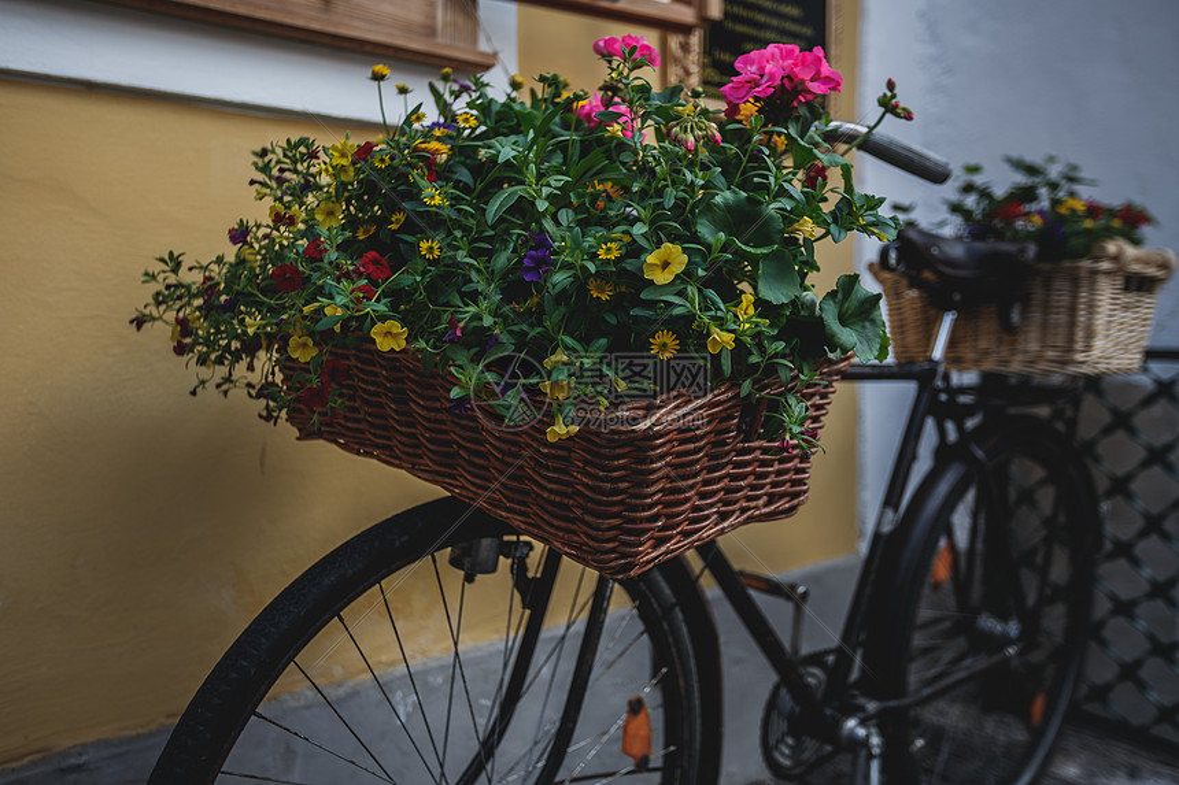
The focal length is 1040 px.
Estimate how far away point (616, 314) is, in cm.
79.7
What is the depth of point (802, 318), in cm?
82.9
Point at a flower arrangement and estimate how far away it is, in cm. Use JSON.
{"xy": [543, 244], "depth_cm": 78.6}
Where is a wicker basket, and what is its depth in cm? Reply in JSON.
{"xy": [583, 473], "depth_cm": 76.6}
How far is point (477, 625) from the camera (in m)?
1.408
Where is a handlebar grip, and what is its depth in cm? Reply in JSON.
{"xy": [891, 151], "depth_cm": 112.7}
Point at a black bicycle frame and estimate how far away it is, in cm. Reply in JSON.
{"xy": [869, 570], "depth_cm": 137.4}
